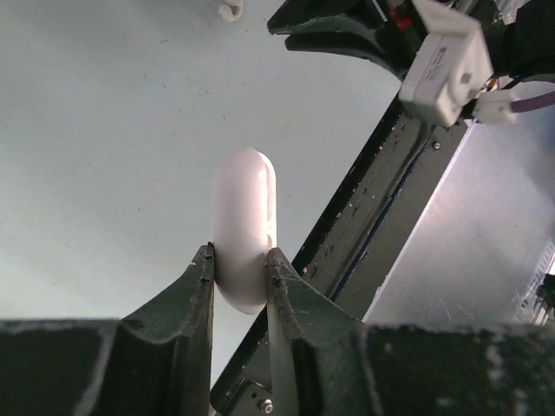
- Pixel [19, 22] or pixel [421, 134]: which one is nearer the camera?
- Closer: pixel [19, 22]
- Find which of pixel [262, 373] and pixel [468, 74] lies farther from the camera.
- That's pixel [262, 373].
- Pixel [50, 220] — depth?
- 28.2 centimeters, roughly.
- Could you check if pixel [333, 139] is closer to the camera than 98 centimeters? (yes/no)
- yes
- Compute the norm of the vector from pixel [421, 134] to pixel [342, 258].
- I'd say 20.3 centimeters.
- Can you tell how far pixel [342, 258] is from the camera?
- Maybe 45.5 centimeters.
